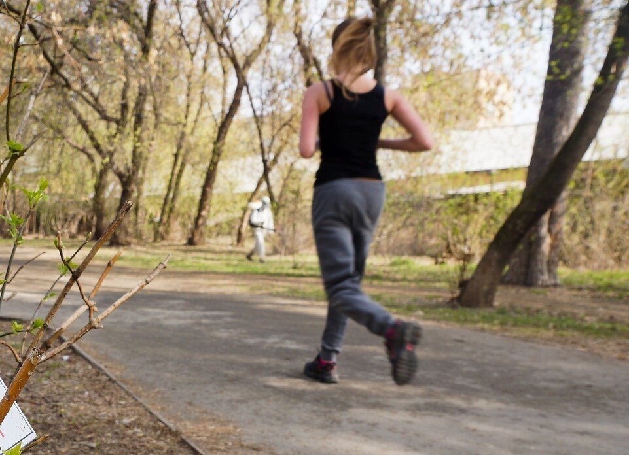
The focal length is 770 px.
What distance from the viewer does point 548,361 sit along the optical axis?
636 cm

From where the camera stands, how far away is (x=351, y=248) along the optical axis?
437 cm

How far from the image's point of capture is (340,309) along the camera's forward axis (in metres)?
4.24

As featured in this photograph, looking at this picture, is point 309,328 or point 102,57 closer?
point 309,328

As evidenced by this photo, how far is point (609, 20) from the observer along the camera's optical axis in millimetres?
9906

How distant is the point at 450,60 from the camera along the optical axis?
14445 millimetres

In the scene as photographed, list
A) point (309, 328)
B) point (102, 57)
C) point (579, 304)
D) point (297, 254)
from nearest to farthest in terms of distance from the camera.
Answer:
point (309, 328), point (579, 304), point (102, 57), point (297, 254)

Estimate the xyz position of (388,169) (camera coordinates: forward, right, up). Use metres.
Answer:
(20.19, 1.94, 1.52)

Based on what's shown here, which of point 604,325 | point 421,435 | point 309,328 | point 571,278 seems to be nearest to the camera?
point 421,435

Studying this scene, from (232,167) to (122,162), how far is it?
9811 millimetres

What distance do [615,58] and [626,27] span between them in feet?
1.25

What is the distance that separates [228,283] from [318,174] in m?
9.25

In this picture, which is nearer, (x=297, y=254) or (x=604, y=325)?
(x=604, y=325)

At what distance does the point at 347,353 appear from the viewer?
641cm

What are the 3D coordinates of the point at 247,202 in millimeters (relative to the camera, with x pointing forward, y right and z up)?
(32125, -2820, 1054)

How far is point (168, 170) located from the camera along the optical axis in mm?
36250

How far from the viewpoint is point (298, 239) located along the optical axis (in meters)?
22.4

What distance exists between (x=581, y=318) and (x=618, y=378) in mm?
4541

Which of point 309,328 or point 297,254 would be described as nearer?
point 309,328

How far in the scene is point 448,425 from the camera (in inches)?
164

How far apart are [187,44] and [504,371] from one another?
16.6m

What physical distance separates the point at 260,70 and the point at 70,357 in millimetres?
19574

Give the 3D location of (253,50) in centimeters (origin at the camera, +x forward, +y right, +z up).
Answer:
(2567, -203, 592)
